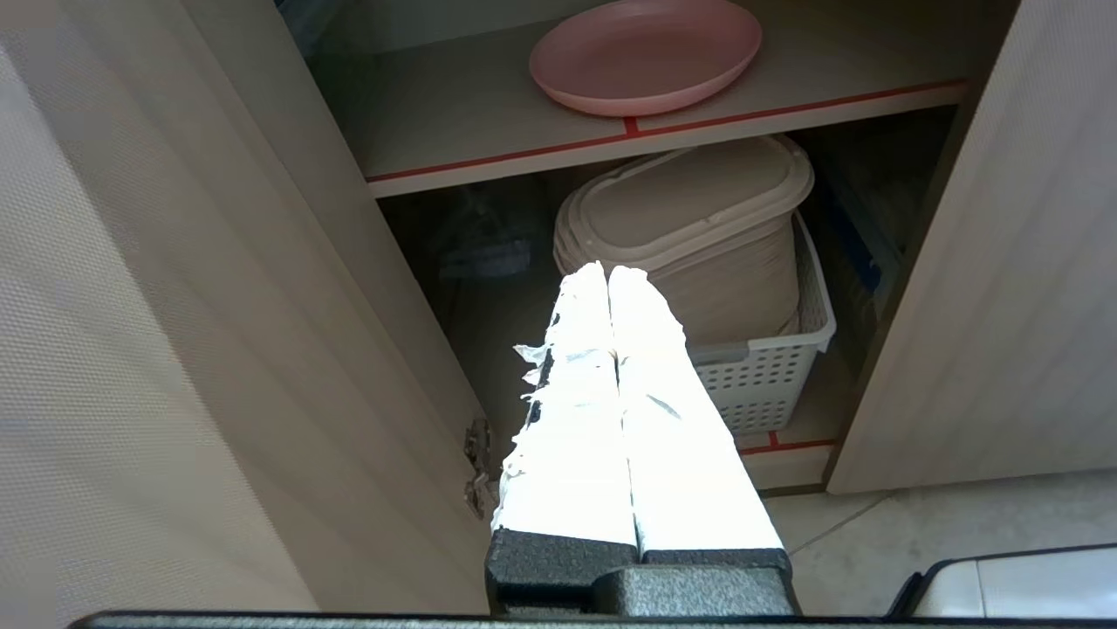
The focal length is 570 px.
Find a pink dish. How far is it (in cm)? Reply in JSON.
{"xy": [641, 55], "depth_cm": 52.8}
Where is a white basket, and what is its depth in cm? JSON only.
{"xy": [754, 374], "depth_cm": 61.4}
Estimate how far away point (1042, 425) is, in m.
0.567
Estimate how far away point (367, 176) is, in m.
0.474
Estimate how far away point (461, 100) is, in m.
0.541
